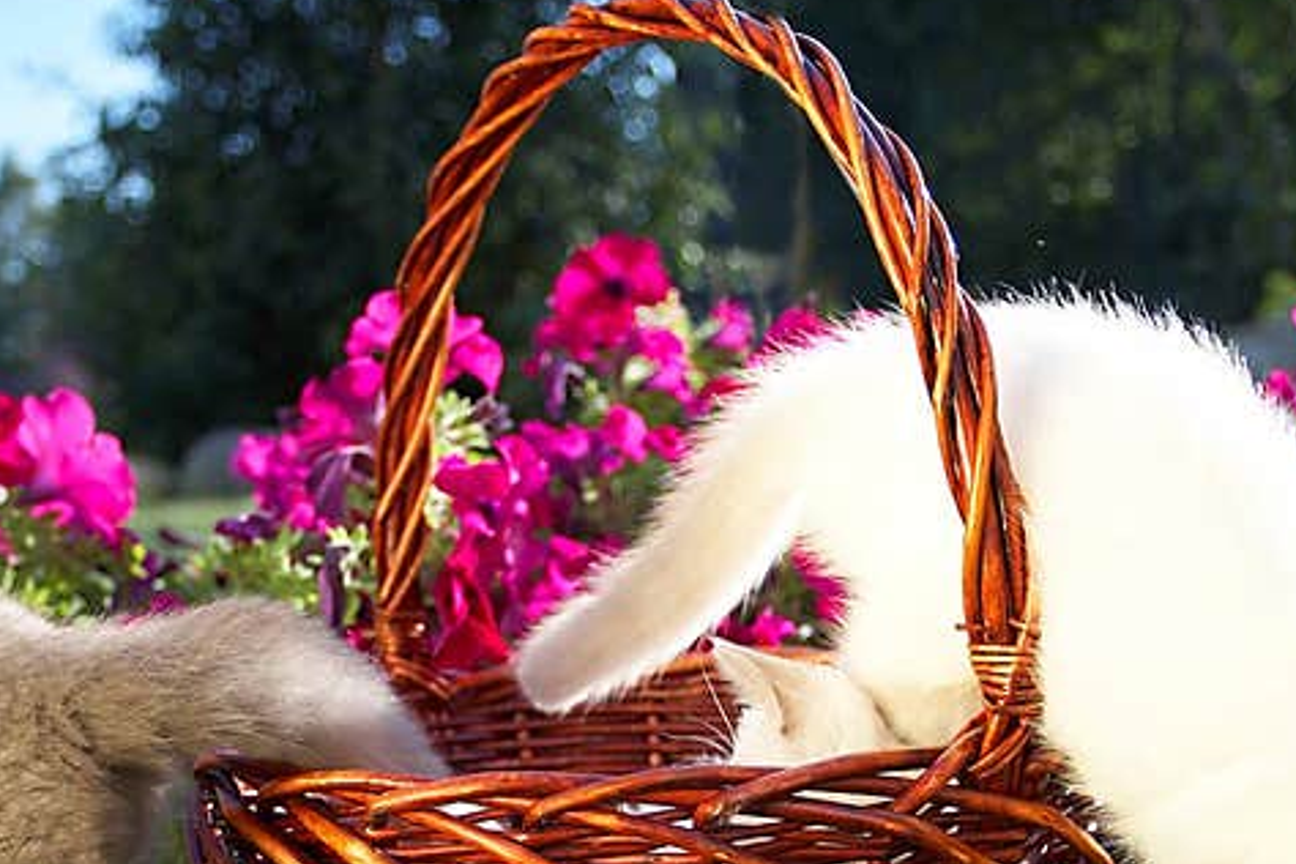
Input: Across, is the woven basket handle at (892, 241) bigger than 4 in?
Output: Yes.
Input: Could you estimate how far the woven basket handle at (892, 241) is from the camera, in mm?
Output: 763 mm, roughly.
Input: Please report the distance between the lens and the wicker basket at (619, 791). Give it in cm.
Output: Roughly 77.7 cm.
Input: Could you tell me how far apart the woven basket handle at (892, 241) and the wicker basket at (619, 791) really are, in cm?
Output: I get 17.4 cm.
